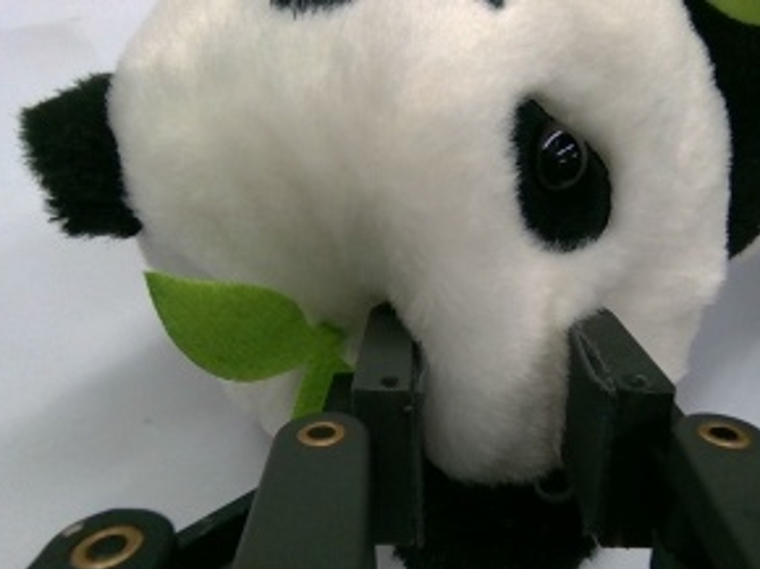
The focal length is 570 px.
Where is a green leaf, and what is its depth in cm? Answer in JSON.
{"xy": [231, 326], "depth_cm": 11.2}
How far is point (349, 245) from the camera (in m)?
0.11
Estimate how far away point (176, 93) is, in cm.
10.4
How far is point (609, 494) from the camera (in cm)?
7.6
